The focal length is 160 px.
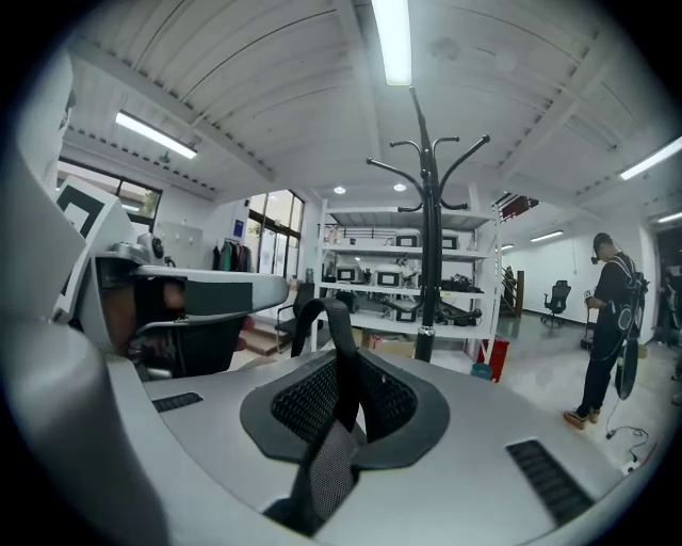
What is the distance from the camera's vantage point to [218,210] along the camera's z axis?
3.101 meters

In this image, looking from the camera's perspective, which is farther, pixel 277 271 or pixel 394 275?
pixel 277 271

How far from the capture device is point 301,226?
6637mm

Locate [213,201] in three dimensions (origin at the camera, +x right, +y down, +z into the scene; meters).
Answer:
(-3.135, -1.684, 2.902)

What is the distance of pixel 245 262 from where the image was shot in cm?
358.7

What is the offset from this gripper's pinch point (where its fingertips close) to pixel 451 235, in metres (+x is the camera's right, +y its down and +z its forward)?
(1.061, -0.449, 1.369)

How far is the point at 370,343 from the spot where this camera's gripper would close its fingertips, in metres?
1.599

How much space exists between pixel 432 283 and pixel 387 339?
126.8 centimetres

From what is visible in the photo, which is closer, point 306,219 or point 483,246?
point 483,246

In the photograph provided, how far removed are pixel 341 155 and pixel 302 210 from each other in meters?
5.129

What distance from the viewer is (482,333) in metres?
1.268

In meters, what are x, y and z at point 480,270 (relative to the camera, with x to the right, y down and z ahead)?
(1.597, -0.040, 1.647)

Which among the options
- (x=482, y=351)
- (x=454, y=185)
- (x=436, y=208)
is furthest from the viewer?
(x=454, y=185)

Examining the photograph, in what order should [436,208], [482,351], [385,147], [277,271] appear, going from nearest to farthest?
[436,208] → [482,351] → [385,147] → [277,271]

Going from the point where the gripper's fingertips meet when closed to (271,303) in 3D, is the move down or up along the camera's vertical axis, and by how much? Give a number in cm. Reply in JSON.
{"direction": "up", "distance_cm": 3.1}

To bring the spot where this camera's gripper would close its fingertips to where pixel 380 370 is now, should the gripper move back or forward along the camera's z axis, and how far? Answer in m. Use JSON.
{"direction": "back", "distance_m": 0.024}

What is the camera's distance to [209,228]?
289.3cm

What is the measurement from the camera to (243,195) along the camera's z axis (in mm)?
2721

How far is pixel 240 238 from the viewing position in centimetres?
382.1

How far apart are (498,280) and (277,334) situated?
99.15 inches

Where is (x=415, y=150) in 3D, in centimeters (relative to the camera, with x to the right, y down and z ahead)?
(86.5, -160.6, 172.2)

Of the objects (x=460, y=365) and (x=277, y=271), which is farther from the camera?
(x=277, y=271)

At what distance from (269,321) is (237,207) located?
3.263m

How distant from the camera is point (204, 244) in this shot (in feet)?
9.144

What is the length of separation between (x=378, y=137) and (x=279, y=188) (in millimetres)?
1866

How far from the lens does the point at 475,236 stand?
169.4 cm

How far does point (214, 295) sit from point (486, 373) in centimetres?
190.3
